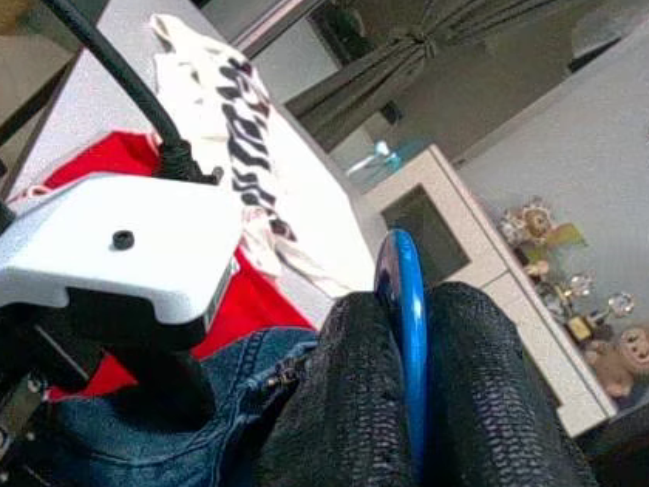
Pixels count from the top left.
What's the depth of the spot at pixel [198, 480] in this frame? roughly 9.2 in
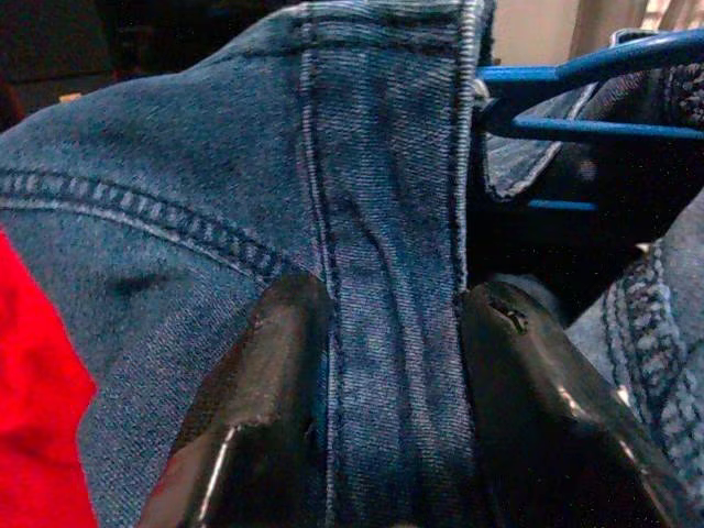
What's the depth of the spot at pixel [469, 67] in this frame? roughly 3.4 in
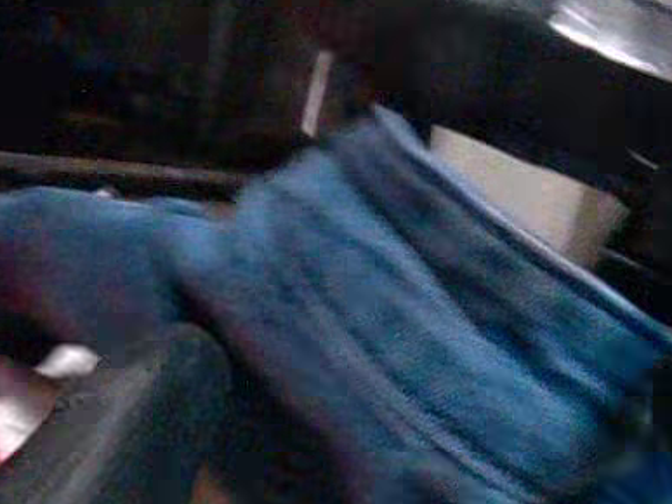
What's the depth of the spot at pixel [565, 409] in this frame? roughly 4.2 in
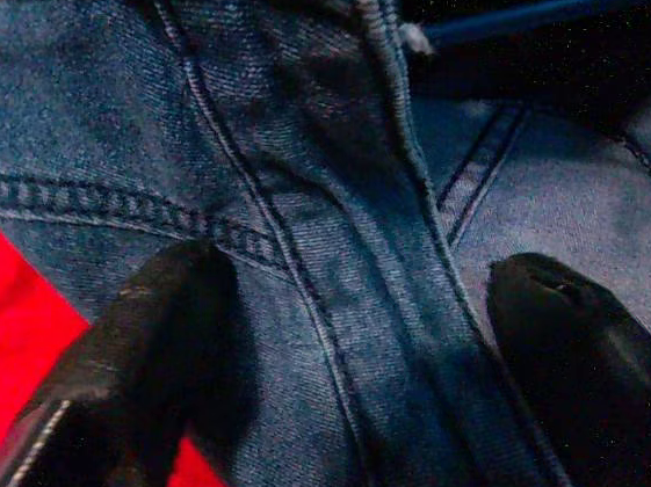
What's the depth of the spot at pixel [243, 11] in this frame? roughly 3.0 in
